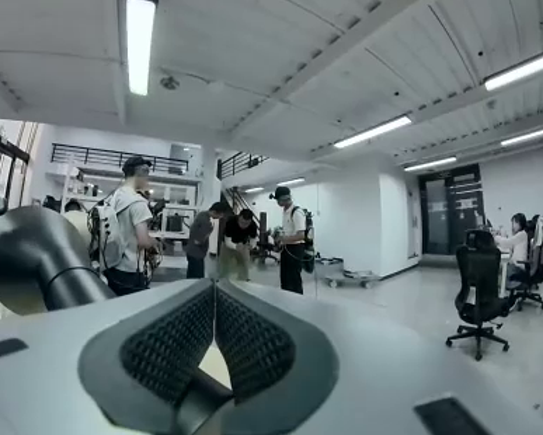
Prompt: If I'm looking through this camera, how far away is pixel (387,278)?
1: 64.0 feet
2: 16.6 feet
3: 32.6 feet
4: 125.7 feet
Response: 2

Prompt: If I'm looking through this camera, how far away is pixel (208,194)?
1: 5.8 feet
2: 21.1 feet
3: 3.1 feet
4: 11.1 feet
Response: 4

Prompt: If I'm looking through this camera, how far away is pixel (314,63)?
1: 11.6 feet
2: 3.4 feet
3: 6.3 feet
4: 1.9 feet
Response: 3

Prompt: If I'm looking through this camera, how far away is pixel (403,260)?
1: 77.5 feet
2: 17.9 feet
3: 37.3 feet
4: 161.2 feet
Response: 2

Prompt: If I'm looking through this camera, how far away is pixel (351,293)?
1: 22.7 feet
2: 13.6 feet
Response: 2

